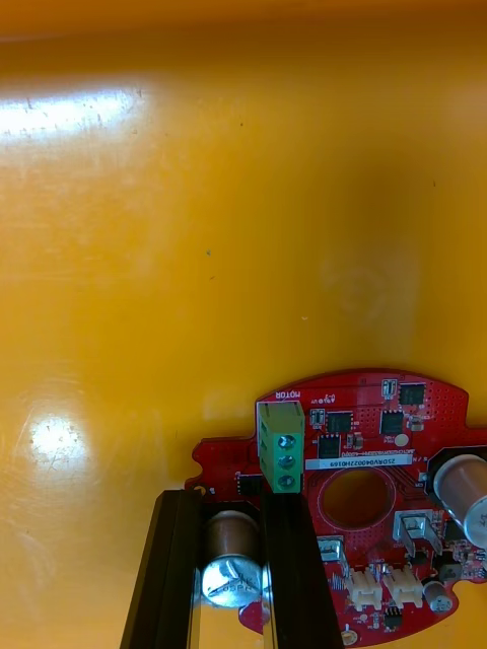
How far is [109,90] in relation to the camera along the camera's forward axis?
0.07 metres

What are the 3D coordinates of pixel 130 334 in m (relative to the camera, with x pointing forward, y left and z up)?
(0.091, 0.024, -0.004)

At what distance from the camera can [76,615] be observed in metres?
0.13

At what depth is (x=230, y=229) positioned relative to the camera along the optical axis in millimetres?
83

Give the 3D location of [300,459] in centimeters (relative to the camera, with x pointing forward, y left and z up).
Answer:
(9.0, -1.5, -3.3)

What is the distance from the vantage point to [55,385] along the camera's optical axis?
0.314 feet

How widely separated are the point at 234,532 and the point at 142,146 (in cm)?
8.7

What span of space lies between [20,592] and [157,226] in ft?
0.41

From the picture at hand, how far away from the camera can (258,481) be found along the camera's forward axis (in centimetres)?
10.5

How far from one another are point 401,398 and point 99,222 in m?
0.08

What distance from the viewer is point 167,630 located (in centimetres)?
6.8

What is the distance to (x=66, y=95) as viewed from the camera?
0.235 ft

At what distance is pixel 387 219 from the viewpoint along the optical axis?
0.08 m

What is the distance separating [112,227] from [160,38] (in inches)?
1.39

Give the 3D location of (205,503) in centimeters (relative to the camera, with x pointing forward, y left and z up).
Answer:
(10.6, 0.8, -5.0)

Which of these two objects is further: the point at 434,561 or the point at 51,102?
the point at 434,561

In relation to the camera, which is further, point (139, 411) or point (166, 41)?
point (139, 411)

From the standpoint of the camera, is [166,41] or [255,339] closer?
[166,41]

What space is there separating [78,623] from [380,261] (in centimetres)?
15.0

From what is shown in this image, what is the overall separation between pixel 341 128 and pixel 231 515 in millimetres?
91

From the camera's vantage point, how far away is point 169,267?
0.09 meters
